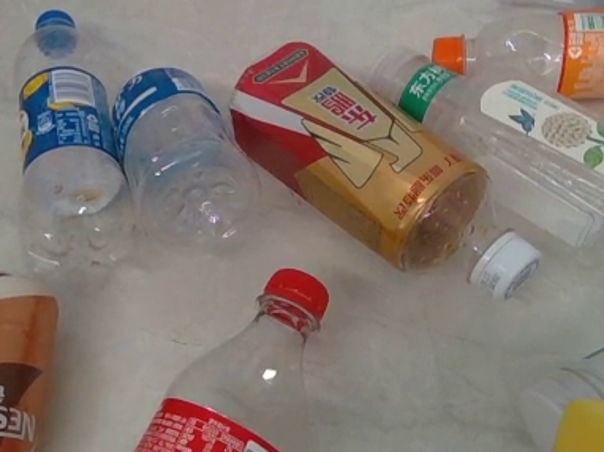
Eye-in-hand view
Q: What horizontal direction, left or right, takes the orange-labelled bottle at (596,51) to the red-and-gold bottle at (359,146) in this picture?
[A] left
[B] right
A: A
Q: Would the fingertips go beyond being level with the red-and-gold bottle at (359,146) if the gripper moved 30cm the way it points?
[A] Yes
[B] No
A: A
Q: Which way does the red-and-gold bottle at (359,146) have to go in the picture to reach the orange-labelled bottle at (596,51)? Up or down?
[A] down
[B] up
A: B
